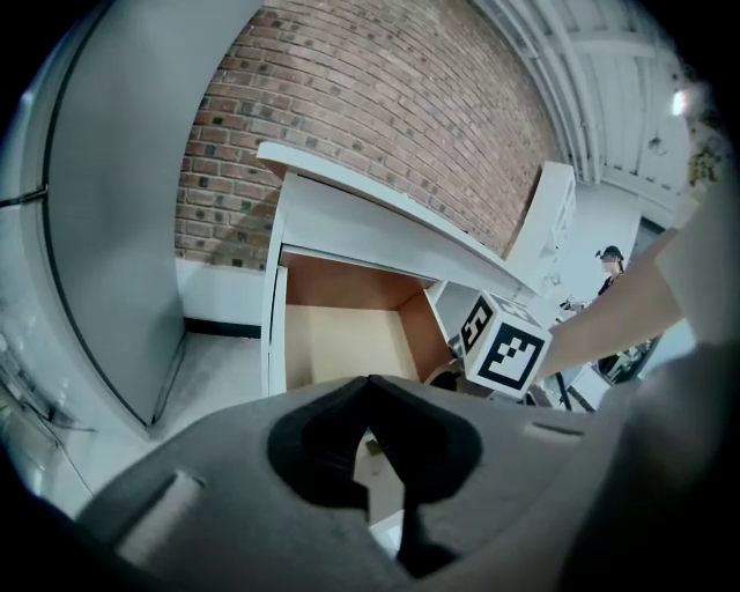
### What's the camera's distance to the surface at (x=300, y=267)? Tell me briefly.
230 mm, roughly.

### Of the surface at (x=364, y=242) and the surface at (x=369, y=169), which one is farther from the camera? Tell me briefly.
The surface at (x=369, y=169), I'd say.

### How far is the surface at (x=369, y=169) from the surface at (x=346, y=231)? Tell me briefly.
It's about 636 mm.

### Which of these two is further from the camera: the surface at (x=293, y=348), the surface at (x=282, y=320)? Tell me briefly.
Looks like the surface at (x=293, y=348).

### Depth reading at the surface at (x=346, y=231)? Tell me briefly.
The depth is 209 mm.

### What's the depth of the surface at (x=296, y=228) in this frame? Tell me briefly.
It's about 183 mm away.

